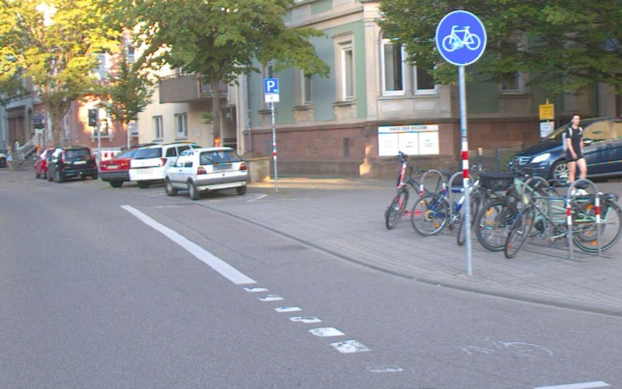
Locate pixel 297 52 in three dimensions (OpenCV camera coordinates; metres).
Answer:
(-0.45, -4.73, 33.88)

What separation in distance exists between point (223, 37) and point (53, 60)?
1289 inches

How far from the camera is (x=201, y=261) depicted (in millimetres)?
13932

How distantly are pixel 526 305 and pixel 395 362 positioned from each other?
2.79m

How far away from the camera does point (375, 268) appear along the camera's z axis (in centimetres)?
1255

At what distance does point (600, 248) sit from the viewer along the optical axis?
12.1m

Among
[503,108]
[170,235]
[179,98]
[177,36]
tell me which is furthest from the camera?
[179,98]

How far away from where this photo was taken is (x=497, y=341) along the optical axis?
7.71m

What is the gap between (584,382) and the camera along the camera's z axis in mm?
6449

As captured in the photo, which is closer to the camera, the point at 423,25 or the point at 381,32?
the point at 423,25

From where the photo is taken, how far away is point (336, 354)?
7510 mm

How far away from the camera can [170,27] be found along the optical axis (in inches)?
1403

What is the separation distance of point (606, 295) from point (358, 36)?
2587 centimetres

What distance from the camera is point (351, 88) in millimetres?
36068

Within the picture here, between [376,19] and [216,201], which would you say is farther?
[376,19]

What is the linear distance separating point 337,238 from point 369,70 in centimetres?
1672

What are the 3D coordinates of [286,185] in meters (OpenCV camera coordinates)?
(-0.80, -0.28, 32.11)

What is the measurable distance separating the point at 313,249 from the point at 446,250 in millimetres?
2465

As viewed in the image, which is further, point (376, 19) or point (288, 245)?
point (376, 19)

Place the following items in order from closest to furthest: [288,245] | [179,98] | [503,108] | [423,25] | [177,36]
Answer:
[288,245] → [423,25] → [177,36] → [503,108] → [179,98]

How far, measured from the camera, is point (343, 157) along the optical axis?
117 feet

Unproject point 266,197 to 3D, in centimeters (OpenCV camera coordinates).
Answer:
(-125, 9, 2798)

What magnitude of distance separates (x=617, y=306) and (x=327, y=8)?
93.8 ft
